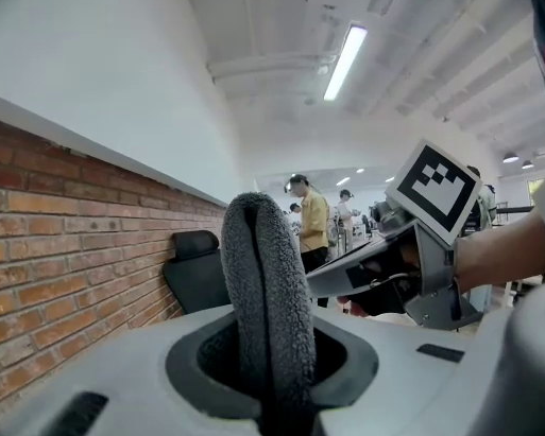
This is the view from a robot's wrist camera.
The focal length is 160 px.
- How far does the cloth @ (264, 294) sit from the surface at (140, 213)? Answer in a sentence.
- The estimated distance from the cloth @ (264, 294) to the surface at (140, 213) is 0.83 m.
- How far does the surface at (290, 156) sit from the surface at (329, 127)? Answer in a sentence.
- The estimated distance from the surface at (290, 156) to the surface at (329, 127) is 1.12 m.
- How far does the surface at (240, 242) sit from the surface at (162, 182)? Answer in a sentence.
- The estimated distance from the surface at (240, 242) to the surface at (162, 182) is 0.90 m.
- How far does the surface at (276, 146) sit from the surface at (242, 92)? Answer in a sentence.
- The estimated distance from the surface at (276, 146) to the surface at (242, 92) is 1.25 m.
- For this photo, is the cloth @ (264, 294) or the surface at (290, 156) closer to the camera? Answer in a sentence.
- Of the cloth @ (264, 294) and the surface at (290, 156), nearest the camera position is the cloth @ (264, 294).
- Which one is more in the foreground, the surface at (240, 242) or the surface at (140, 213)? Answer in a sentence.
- Of the surface at (140, 213) and the surface at (240, 242), the one nearer the lens is the surface at (240, 242).
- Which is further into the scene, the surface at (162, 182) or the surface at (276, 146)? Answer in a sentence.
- From the camera's viewpoint, the farther of the surface at (162, 182) and the surface at (276, 146) is the surface at (276, 146).
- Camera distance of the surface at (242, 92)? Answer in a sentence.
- In this image, the depth of the surface at (242, 92) is roughly 2.03 m.
